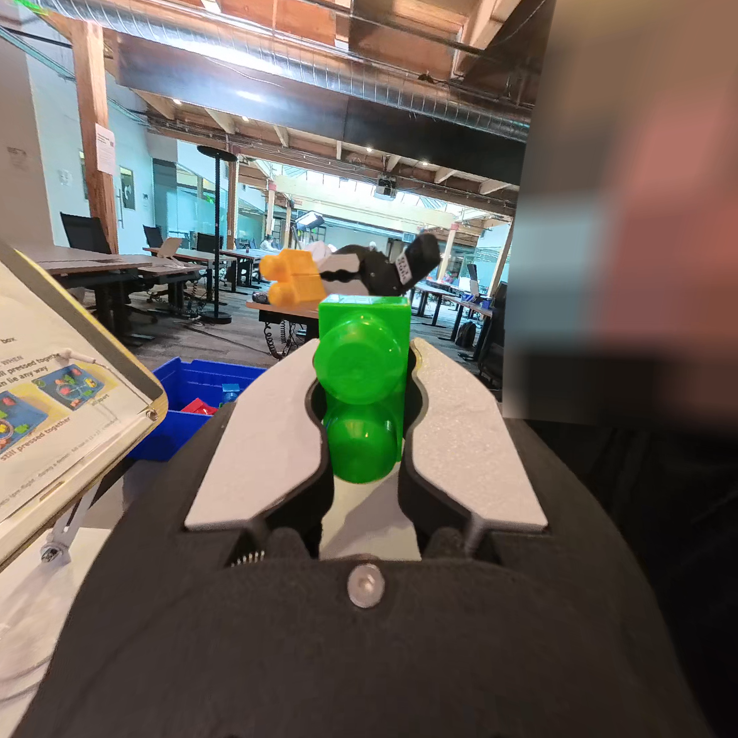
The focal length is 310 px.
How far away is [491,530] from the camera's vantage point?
61 millimetres

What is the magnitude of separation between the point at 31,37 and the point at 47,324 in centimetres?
730.7

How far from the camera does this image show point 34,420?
23.3 cm

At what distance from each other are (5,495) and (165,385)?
43.2cm

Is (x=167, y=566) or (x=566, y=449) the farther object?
(x=566, y=449)

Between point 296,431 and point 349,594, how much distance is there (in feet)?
0.14

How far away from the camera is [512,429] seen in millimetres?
83

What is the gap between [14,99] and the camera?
4.47m

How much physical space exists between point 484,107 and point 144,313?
4173mm

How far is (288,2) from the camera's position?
3.00 m

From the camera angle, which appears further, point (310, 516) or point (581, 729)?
point (310, 516)

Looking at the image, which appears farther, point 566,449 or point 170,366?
point 170,366

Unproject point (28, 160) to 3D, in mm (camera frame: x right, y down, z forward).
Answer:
(-5215, -3189, 4754)

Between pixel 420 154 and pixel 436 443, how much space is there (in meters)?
4.67

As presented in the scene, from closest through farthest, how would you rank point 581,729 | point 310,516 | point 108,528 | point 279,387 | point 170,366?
point 581,729 < point 310,516 < point 279,387 < point 108,528 < point 170,366

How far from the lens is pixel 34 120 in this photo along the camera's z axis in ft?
15.04

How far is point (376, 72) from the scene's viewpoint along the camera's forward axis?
3008mm

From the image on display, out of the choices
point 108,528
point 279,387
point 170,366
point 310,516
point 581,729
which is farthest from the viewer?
point 170,366

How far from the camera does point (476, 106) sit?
124.62 inches

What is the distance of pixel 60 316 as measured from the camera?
0.30 metres

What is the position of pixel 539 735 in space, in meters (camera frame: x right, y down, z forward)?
(0.020, 0.043, 0.036)

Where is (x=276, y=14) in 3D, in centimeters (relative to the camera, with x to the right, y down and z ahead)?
(-90.8, -349.7, 306.8)

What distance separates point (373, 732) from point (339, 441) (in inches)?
2.59
